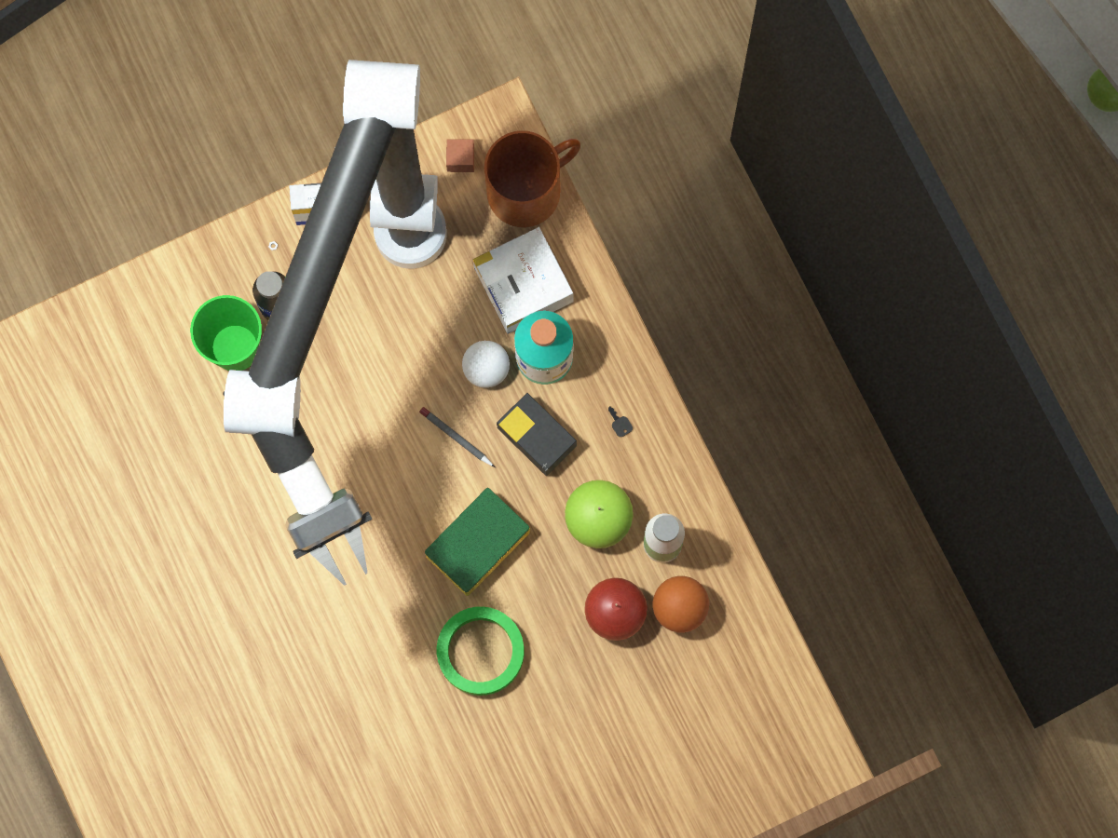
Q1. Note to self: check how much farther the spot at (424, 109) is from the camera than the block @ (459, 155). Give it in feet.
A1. 3.1

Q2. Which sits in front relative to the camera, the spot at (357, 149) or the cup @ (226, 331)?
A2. spot at (357, 149)

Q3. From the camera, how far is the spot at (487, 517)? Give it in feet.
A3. 11.8

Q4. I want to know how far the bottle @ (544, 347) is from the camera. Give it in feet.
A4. 11.6

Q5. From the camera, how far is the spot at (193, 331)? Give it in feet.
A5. 11.7

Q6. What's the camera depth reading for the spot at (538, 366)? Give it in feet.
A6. 11.7

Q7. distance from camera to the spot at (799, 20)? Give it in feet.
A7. 12.3

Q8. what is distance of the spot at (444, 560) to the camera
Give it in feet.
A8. 11.7

